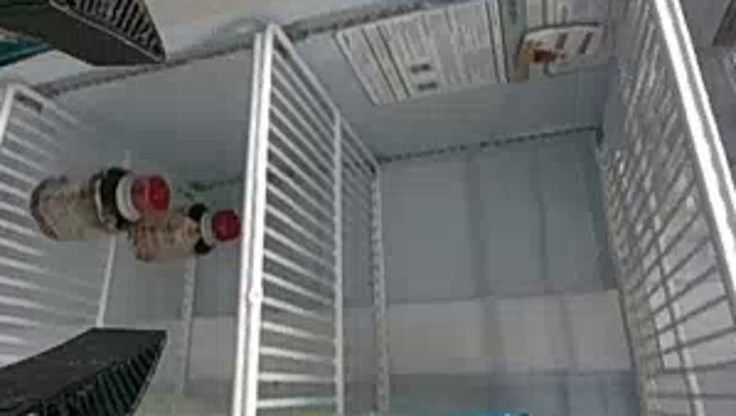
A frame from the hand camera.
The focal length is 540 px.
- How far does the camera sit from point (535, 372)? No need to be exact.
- 60 cm.
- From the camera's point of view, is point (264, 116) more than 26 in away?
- Nope.
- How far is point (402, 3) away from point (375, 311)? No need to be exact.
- 37 cm.
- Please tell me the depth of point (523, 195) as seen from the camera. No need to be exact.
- 68 cm.
